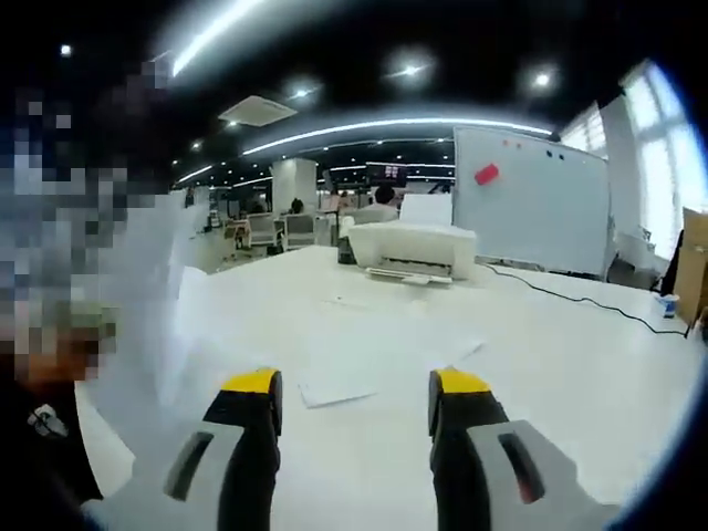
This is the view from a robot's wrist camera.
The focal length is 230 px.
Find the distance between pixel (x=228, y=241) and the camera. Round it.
It's 409 centimeters away.
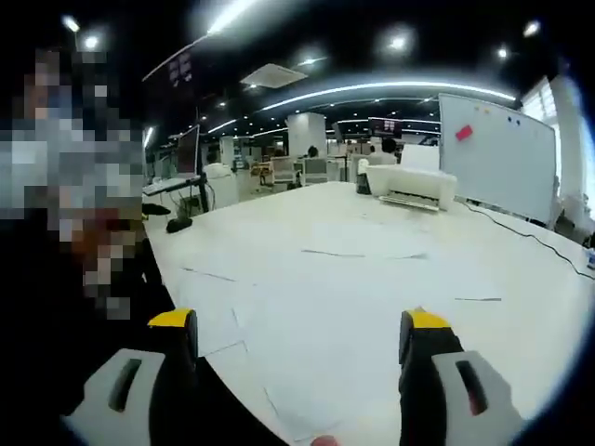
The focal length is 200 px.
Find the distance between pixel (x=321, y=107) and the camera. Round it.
It's 512 centimeters away.
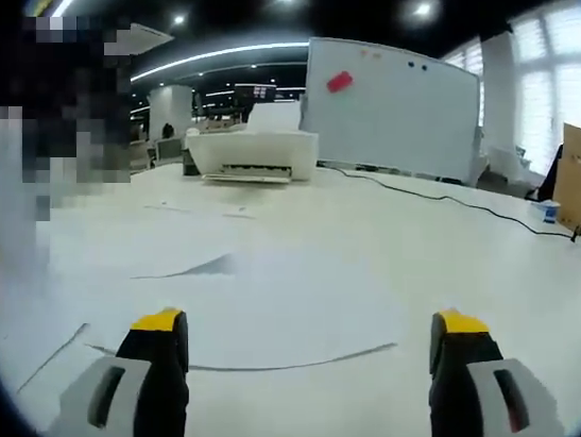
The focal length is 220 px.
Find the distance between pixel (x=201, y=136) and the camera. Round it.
It's 64 centimeters away.
